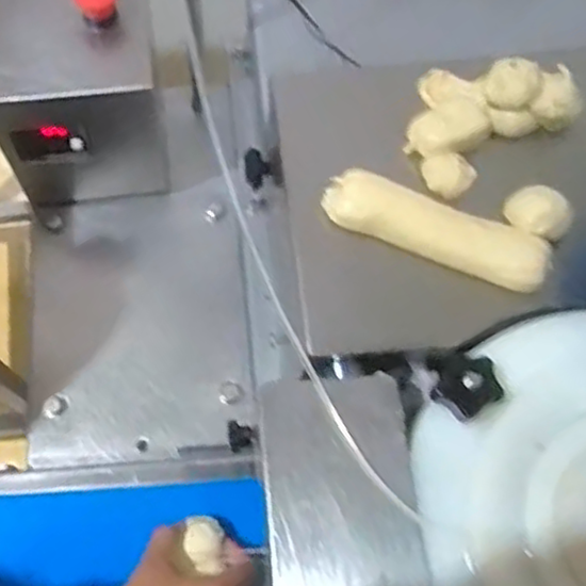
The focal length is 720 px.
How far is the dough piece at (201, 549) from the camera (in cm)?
55.9
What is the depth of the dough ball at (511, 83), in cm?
50.4
